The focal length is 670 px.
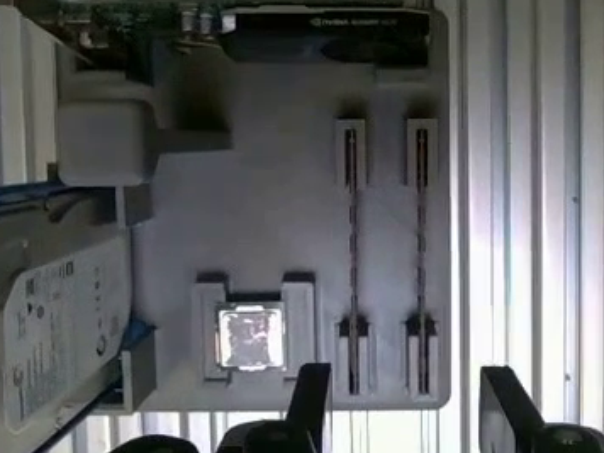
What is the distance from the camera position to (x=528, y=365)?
1.206 ft

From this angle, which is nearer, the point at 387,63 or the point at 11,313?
the point at 11,313

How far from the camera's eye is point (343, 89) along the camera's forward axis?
348 millimetres

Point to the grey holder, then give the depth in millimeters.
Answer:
(260,204), 361 millimeters

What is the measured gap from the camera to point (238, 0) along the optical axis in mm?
283

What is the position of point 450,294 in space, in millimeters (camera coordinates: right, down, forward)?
(80, 36, 360)

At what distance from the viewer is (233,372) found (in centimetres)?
36.9

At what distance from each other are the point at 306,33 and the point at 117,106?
9.4 centimetres

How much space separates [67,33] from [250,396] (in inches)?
8.16

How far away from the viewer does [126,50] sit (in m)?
0.330

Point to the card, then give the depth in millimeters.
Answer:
(294, 27), 279 millimeters

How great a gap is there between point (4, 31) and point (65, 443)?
0.760 feet

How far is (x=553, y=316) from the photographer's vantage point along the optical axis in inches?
14.27

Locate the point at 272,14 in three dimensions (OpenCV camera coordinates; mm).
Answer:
(-12, -89, 277)

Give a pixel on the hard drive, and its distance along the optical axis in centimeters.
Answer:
(22, 331), 26.8 centimeters

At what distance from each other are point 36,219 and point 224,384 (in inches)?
5.58

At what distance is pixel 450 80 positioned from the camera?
34.9cm

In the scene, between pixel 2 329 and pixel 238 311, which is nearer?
pixel 2 329

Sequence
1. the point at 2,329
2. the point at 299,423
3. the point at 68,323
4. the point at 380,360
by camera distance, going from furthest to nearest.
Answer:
1. the point at 380,360
2. the point at 68,323
3. the point at 2,329
4. the point at 299,423

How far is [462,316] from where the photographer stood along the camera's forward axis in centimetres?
36.7

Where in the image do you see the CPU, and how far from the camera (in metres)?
(250, 338), 0.360 metres
